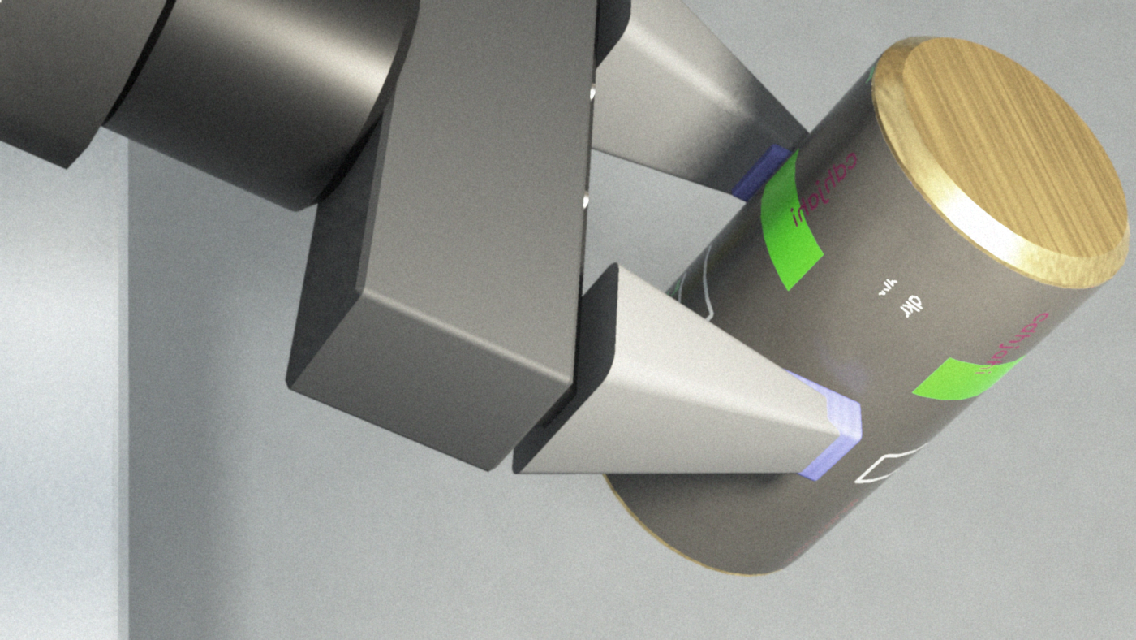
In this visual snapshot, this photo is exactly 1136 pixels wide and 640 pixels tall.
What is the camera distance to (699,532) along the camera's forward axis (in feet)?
1.651

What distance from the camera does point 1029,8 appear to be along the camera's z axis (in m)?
1.774

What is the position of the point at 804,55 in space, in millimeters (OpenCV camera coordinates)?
(185, -206, 1745)

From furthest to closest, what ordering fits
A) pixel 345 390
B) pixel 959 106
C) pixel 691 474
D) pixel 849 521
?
pixel 849 521, pixel 691 474, pixel 959 106, pixel 345 390

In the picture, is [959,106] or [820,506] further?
[820,506]

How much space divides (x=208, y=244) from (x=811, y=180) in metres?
1.225

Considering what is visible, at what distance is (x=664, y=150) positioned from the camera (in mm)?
512

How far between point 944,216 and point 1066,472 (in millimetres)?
1172

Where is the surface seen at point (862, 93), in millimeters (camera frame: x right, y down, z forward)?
(60, -46, 455)

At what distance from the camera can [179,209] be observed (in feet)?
5.445

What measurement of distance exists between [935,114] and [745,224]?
0.172 ft

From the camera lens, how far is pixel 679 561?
152.7 cm

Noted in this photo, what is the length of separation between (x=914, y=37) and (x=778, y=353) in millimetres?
72

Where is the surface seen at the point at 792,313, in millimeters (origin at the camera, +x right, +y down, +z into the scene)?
(47, -1, 465)

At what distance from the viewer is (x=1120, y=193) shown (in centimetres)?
47.0

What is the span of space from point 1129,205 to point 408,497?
588mm

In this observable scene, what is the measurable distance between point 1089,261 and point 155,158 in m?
1.307

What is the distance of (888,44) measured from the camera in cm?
175.3

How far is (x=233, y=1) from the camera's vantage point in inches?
16.49

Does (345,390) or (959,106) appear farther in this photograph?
(959,106)

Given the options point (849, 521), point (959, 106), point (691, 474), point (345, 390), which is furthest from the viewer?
point (849, 521)

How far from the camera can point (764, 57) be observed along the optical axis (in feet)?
5.719

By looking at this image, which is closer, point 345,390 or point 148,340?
point 345,390
